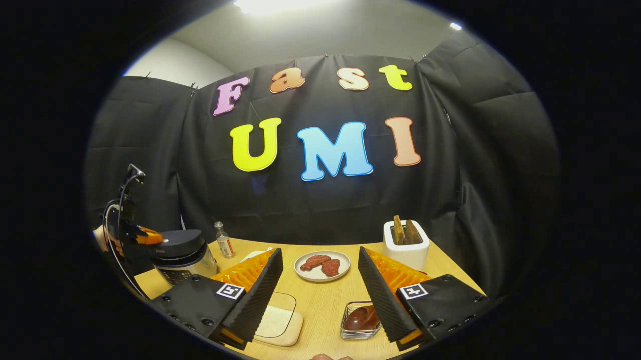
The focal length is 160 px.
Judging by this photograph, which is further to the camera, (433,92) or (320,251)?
(433,92)

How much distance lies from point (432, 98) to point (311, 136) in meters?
0.833

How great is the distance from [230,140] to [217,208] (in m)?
0.462

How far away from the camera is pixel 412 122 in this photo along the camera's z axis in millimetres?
736

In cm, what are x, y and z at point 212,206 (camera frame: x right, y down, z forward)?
(-67.6, 16.0, 80.3)

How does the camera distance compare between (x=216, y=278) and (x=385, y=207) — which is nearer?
(x=216, y=278)

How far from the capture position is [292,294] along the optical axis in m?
0.358

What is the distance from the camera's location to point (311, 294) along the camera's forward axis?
0.357 metres

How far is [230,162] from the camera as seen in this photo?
780mm

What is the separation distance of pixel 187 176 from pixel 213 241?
51.4cm

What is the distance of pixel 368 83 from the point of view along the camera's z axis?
75.4cm

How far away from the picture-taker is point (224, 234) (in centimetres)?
58.0

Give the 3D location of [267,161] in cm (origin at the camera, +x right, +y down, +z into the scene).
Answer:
(-27.4, -12.9, 76.4)

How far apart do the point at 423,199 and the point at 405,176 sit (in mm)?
184

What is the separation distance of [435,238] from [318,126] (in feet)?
3.116

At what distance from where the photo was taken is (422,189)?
74.2cm

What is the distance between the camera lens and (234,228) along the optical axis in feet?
2.668

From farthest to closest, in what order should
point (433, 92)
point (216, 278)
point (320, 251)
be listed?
point (433, 92), point (320, 251), point (216, 278)

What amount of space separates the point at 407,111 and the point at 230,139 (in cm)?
103.7

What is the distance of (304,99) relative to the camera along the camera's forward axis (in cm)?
76.3

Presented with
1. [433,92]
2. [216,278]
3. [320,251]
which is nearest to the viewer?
[216,278]

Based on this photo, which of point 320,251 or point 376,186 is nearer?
point 320,251

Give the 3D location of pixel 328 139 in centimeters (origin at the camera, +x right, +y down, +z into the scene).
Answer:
(3.0, -24.8, 76.5)
